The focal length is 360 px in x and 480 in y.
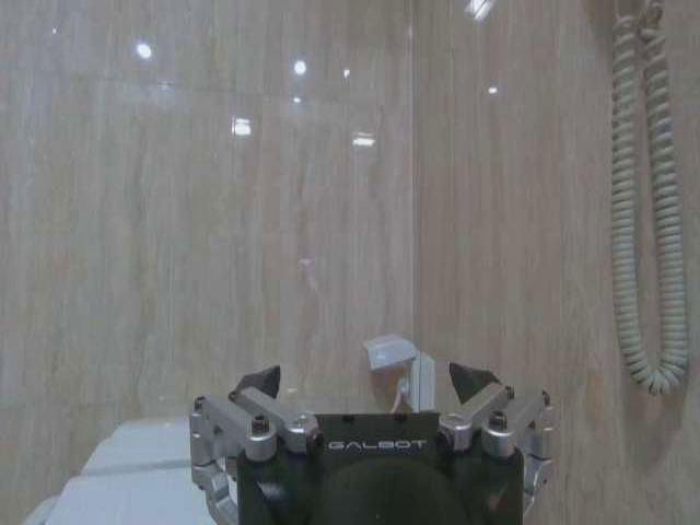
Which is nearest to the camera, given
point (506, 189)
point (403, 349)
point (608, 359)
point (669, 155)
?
point (669, 155)

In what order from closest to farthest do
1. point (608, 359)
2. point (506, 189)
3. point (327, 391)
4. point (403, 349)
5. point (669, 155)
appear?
point (669, 155) → point (608, 359) → point (506, 189) → point (403, 349) → point (327, 391)

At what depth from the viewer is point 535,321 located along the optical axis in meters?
0.49

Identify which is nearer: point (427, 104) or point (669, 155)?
point (669, 155)

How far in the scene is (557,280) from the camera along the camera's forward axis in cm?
45.0

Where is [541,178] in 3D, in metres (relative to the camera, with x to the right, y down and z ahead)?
(0.258, -0.093, 0.483)

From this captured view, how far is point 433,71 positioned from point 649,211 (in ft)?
2.12

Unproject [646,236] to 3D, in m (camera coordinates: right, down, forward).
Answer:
(0.274, -0.022, 0.327)

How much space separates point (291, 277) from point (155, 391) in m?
0.39

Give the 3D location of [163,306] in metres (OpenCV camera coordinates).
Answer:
(-0.472, 0.071, 0.873)

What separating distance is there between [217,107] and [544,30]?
75.3cm

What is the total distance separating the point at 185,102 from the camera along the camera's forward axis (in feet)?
2.95

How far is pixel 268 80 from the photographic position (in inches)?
37.03

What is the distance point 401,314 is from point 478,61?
0.50 meters

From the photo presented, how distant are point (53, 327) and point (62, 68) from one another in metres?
0.47

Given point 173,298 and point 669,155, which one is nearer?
point 669,155

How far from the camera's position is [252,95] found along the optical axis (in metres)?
0.93

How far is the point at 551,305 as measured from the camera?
457 mm

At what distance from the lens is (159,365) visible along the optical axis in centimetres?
86.3

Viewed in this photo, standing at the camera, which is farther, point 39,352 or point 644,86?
point 39,352

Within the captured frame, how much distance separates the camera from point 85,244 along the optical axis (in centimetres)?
87.4

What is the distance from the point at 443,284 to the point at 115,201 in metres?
0.81

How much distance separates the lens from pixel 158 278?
87.4 cm
